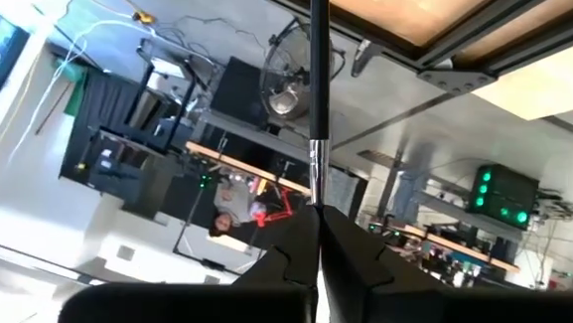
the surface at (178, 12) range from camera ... 8 ft.
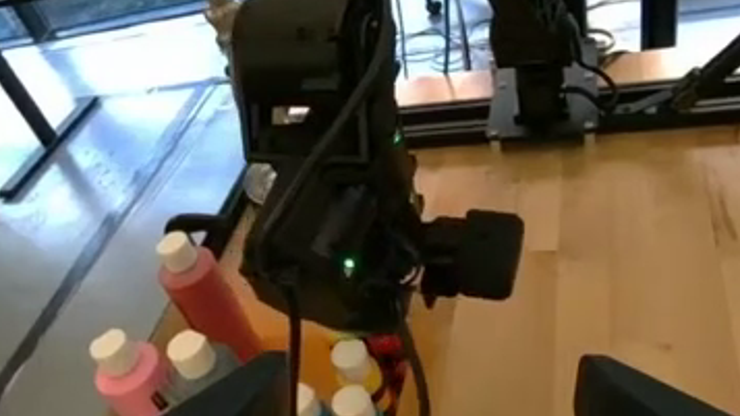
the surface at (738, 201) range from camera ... 2 ft.
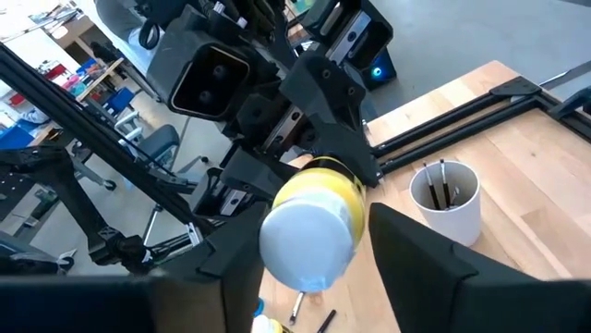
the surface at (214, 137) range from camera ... 11 ft.
